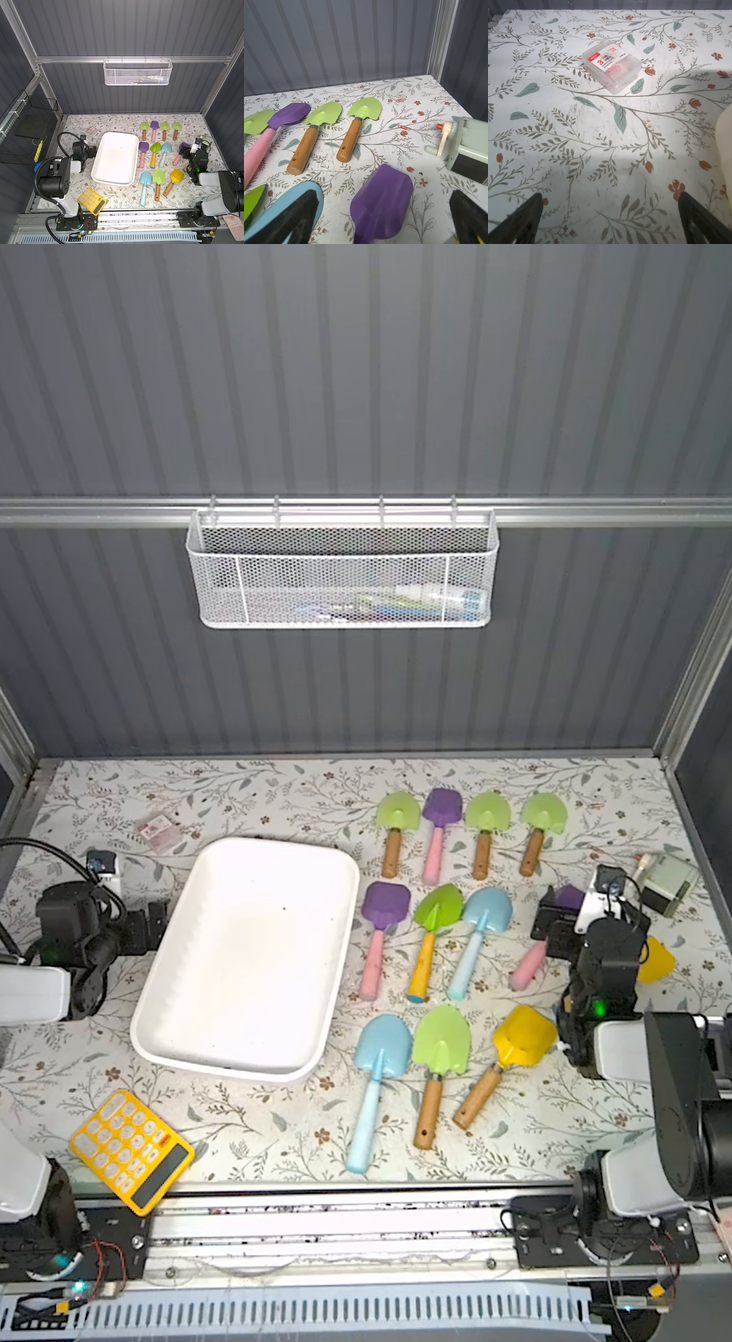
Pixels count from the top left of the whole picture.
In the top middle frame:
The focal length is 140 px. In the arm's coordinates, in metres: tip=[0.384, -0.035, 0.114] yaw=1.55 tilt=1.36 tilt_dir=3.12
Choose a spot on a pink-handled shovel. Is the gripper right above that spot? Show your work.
Pink-handled shovel: at (382, 202)
Going straight down, the gripper lands at: (385, 234)
Offset right in the image ≈ -0.006 m
Offset up in the image ≈ 0.029 m
Image right, in the arm's axes = (cos(yaw), sin(yaw)) = (cos(1.55), sin(1.55)) = (0.021, 1.000)
Image up, in the arm's axes = (-sin(yaw), cos(yaw)) = (-1.000, 0.021)
Move = offset right × image right + offset up × image up = -0.006 × (0.021, 1.000) + 0.029 × (-1.000, 0.021) = (-0.029, -0.005) m
Goal = tip + move = (0.384, -0.035) + (-0.029, -0.005) = (0.355, -0.040) m
Length of the move = √((-0.029)² + (-0.005)²) = 0.029 m
Lined up (within 0.02 m)? 0.029 ≥ 0.02, so no
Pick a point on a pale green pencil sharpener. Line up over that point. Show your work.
Pale green pencil sharpener: at (475, 149)
Going straight down, the gripper lands at: (385, 234)
Offset right in the image ≈ 0.116 m
Offset up in the image ≈ 0.075 m
Image right, in the arm's axes = (cos(yaw), sin(yaw)) = (cos(1.55), sin(1.55)) = (0.021, 1.000)
Image up, in the arm's axes = (-sin(yaw), cos(yaw)) = (-1.000, 0.021)
Move = offset right × image right + offset up × image up = 0.116 × (0.021, 1.000) + 0.075 × (-1.000, 0.021) = (-0.073, 0.118) m
Goal = tip + move = (0.384, -0.035) + (-0.073, 0.118) = (0.311, 0.083) m
Length of the move = √((-0.073)² + 0.118²) = 0.139 m
Lined up already (within 0.02 m)? 0.139 ≥ 0.02, so no
